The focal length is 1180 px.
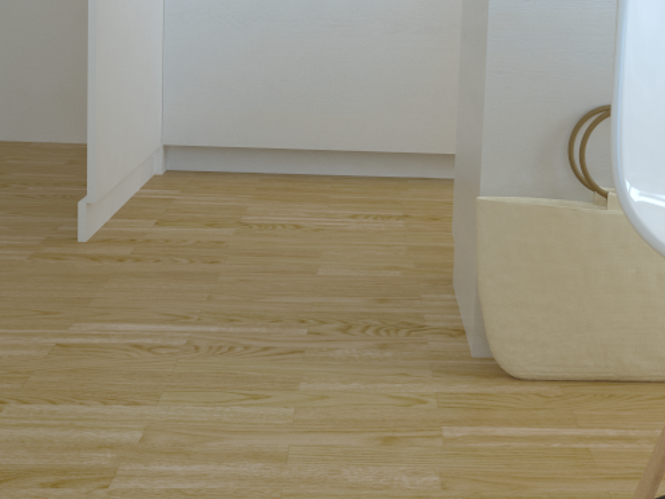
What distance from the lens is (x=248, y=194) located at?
3.71 meters

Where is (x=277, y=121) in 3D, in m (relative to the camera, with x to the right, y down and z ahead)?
(-0.18, -0.43, 3.95)

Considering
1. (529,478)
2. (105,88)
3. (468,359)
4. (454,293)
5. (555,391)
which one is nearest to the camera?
(529,478)

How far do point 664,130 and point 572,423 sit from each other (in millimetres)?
898

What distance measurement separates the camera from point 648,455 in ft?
5.91

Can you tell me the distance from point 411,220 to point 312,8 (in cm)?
89

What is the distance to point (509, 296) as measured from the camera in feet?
6.80

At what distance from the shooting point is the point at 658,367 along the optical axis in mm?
2091

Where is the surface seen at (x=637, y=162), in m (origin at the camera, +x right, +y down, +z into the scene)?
(0.29, -0.08, 1.09)

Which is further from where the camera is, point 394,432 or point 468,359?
point 468,359

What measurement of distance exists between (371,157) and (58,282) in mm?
1592

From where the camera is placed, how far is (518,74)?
2.11 metres

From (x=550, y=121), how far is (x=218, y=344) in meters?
0.75

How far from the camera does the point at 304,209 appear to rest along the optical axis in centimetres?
351

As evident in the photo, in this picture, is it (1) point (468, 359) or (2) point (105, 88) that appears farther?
(2) point (105, 88)

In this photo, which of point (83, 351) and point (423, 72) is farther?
point (423, 72)

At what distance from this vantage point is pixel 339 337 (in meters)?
2.35

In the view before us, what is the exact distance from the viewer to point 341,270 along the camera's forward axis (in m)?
2.84

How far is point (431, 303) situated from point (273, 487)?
96cm

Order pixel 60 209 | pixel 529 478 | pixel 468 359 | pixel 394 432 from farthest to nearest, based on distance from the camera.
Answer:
pixel 60 209 → pixel 468 359 → pixel 394 432 → pixel 529 478

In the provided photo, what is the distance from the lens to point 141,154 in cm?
363

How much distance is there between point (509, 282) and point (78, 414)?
736mm

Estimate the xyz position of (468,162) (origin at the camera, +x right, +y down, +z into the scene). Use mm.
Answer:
(277, -176, 2398)
